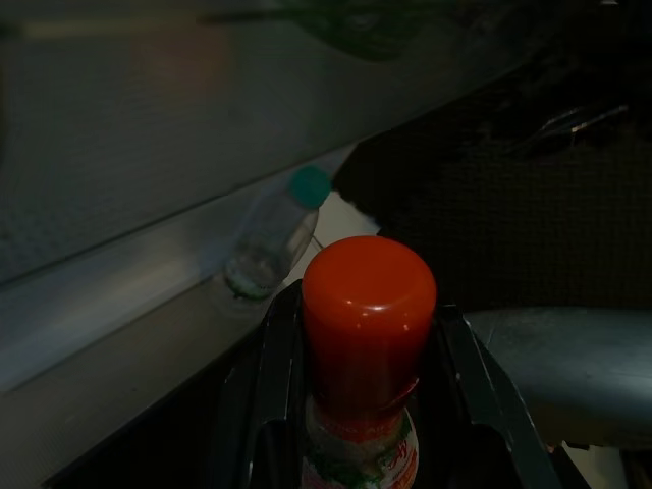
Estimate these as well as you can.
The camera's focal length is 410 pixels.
Is the sauce bottle at (367, 346) nearer than 20 centimetres to the camera or not?

Yes.

How much distance separates the camera from the surface at (293, 305)? [cm] Roughly is fine. Write numbers in words.

Eight centimetres.

Can you tell me whether the surface at (256, 276) or the surface at (329, 307) is closer to the camera?

The surface at (329, 307).

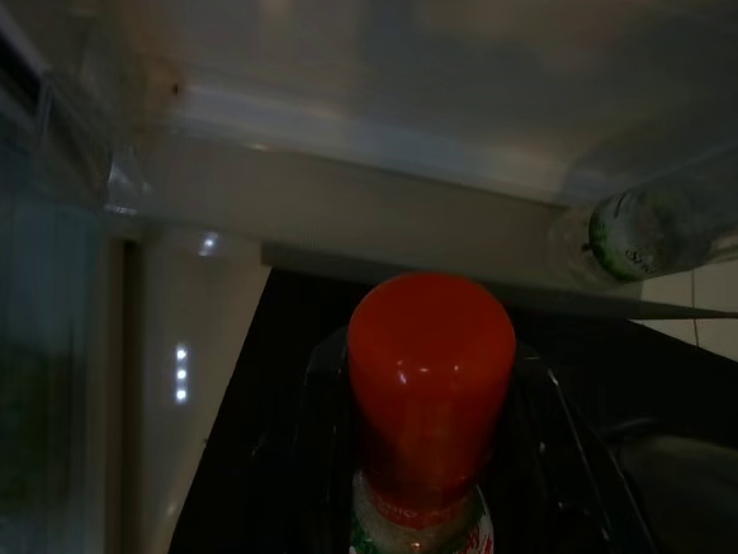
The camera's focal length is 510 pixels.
Is the red-capped sauce bottle at (427, 378) nearer than 8 centimetres to the camera or not?

Yes.

How much distance separates the camera from the surface at (504, 359)? [cm] Roughly is fine. Write numbers in words.

Seven centimetres.

Can you tell me whether the surface at (329, 479) or the surface at (443, 497) is closer to the camera?

The surface at (329, 479).

